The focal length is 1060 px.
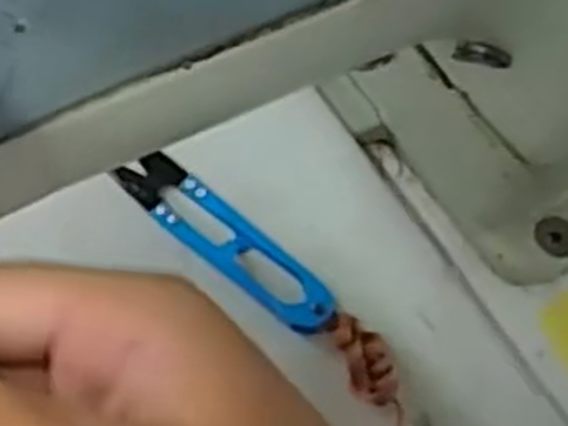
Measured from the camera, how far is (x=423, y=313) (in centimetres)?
36.5

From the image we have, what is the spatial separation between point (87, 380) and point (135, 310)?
1.8 centimetres

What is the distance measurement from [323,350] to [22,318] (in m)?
0.15

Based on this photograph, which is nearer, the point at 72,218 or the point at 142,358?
the point at 142,358

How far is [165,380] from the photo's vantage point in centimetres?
21.2

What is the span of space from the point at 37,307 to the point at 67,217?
0.472 feet

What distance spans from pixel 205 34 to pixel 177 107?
19 millimetres

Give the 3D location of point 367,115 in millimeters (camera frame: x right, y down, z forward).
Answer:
(31, -37, 411)

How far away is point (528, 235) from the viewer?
1.313 ft

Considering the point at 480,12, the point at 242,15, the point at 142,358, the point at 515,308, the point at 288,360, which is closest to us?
the point at 142,358

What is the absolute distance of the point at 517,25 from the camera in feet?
1.04

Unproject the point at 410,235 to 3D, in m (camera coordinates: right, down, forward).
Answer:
(0.042, 0.007, 0.375)

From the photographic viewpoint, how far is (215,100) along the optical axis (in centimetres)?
26.5

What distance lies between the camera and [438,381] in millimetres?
360

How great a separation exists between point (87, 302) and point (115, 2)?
0.07 meters

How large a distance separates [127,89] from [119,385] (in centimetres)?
6.9

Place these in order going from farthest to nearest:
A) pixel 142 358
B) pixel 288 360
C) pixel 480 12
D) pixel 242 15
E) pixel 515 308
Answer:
pixel 515 308 → pixel 288 360 → pixel 480 12 → pixel 242 15 → pixel 142 358

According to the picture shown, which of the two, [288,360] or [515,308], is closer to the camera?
[288,360]

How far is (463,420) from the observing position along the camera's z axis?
36.1 cm

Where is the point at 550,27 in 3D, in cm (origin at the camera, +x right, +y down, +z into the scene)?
(7.3, -5.2, 31.1)

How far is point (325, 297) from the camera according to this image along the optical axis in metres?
0.36

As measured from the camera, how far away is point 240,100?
10.75 inches

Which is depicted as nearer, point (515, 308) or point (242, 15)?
point (242, 15)
